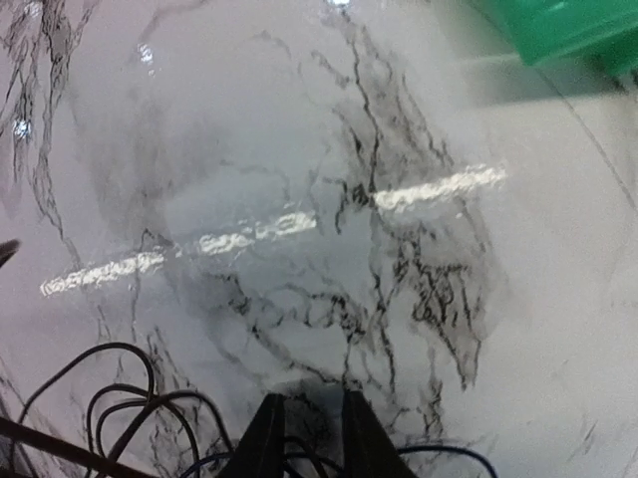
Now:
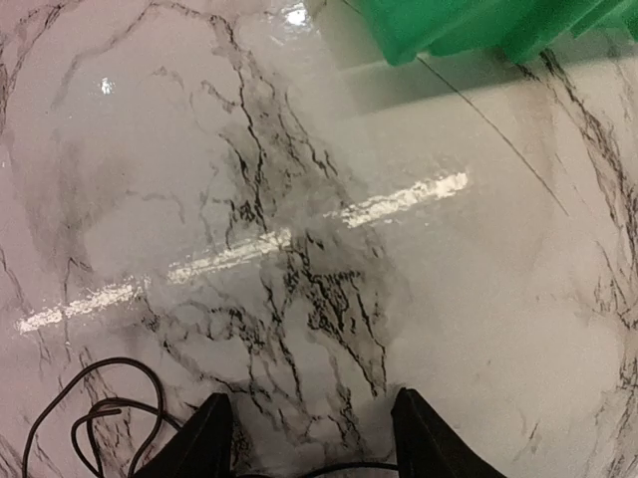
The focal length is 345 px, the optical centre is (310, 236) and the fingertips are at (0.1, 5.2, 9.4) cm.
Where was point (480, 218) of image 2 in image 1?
[575, 223]
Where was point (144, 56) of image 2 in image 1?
[242, 17]
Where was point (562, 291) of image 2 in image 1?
[633, 300]
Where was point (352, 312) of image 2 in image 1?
[455, 305]
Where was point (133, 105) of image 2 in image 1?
[230, 68]
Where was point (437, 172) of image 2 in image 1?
[541, 174]
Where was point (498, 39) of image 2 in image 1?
[604, 51]
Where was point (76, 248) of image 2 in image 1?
[153, 219]
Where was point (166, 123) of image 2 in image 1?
[271, 92]
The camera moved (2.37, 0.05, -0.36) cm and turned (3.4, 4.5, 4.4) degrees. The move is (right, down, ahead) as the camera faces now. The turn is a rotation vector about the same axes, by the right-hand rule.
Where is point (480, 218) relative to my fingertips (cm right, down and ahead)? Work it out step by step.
Same point in image 1: (575, 223)
Lens distortion: too large to triangulate
Depth by eye ≈ 9.6 cm
Right of the camera ≈ 5.2 cm
Down from the camera ≈ -0.5 cm
From the fingertips = (right, down, depth) - fingertips = (5.2, -0.5, 9.6) - (0.1, 5.2, 9.4) = (5.1, -5.7, 0.2) cm
Would the fingertips close on that exact spot? no
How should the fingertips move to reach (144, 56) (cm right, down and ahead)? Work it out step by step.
Same point in image 1: (242, 17)
Lens distortion: too large to triangulate
Depth by eye ≈ 10.1 cm
Right of the camera ≈ -5.9 cm
Down from the camera ≈ -6.4 cm
From the fingertips = (right, down, depth) - fingertips = (-5.9, -6.4, 10.1) - (0.1, 5.2, 9.4) = (-6.0, -11.6, 0.7) cm
Would the fingertips close on that exact spot? no
